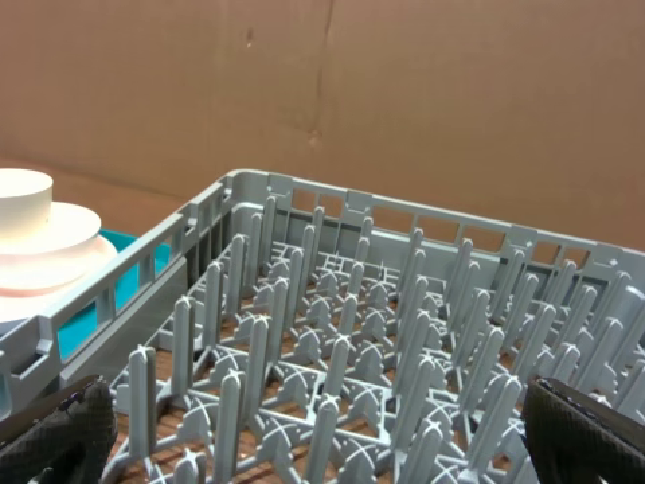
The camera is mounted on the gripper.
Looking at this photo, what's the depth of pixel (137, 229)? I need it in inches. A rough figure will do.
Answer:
22
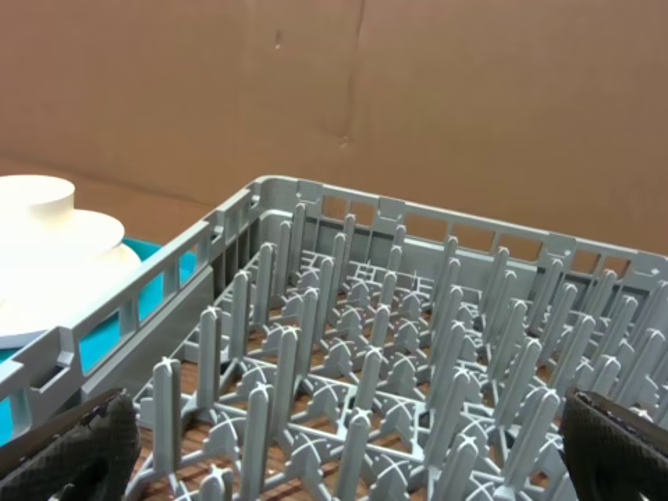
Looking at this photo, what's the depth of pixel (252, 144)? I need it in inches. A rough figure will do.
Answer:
24
